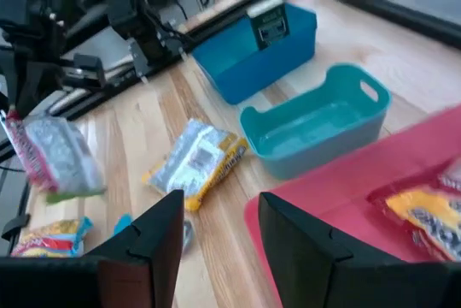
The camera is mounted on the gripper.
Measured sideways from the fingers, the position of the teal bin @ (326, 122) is sixteen centimetres to the right.
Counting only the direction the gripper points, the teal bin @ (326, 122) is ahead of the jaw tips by twenty-six centimetres.
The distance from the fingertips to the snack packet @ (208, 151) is twenty-six centimetres.
